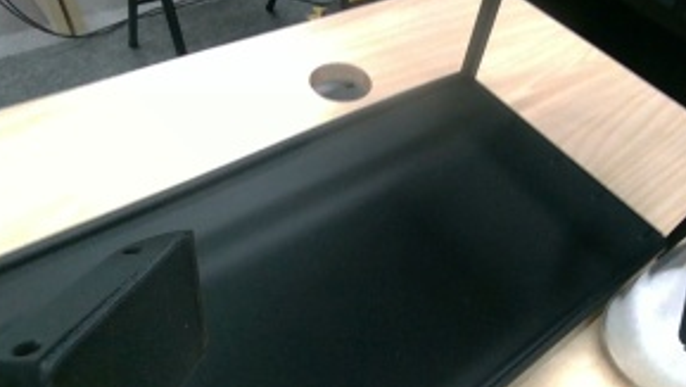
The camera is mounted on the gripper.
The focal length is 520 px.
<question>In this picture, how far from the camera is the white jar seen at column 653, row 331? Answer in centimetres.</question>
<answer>23.6 centimetres.</answer>
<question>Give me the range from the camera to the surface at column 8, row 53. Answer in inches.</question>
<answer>57.2 inches.</answer>
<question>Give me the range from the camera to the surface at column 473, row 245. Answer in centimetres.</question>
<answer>29.7 centimetres.</answer>
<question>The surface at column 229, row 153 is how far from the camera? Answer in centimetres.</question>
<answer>34.3 centimetres.</answer>
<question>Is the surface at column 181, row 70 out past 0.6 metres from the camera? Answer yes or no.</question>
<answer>No.</answer>
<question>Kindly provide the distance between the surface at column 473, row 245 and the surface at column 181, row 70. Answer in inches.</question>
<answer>9.9 inches.</answer>
